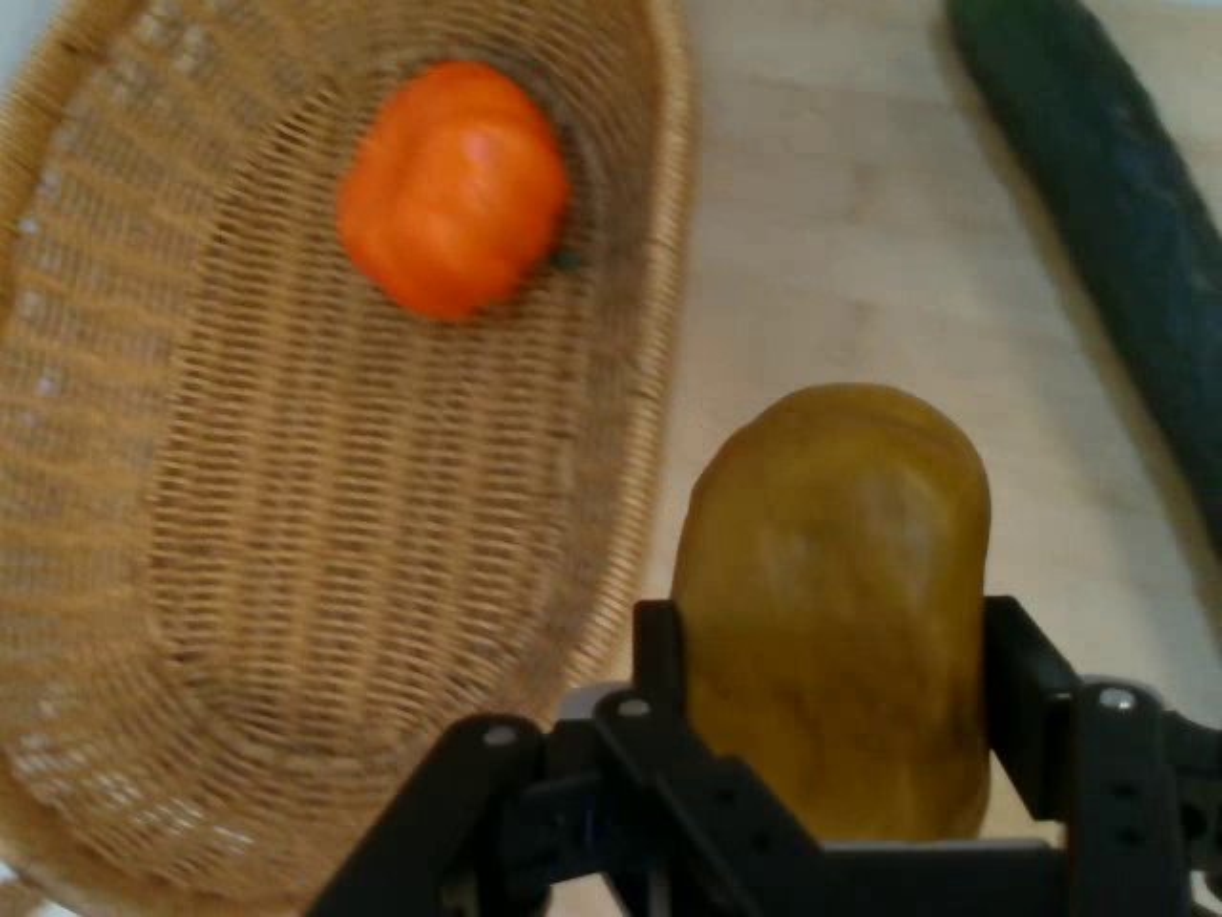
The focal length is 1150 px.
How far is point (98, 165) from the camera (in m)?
0.45
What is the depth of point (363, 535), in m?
0.41
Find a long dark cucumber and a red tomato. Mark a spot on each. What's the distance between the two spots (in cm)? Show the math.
Long dark cucumber: at (1117, 211), depth ~ 33.5 cm
Red tomato: at (453, 186), depth ~ 35.4 cm
Offset in the image plane ~ 19.4 cm
Depth offset = 35.4 - 33.5 = 1.9 cm
Total distance = sqrt(offset in the image plane**2 + depth offset**2) = sqrt(19.4**2 + 1.9**2) = 19.5 cm
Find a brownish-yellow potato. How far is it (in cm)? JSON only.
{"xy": [842, 572], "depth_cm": 16.5}
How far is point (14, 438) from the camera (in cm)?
42.1
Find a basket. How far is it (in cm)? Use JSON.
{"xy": [289, 631], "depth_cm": 41.1}
